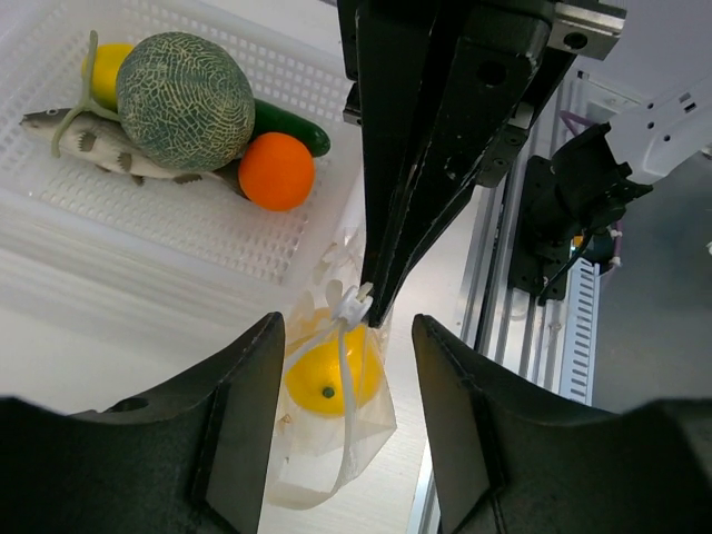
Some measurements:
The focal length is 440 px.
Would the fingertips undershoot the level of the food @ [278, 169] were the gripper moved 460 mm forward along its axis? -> Nope.
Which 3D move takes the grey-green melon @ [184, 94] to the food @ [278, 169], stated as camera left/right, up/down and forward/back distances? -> Right 66 mm, then down 48 mm, then forward 61 mm.
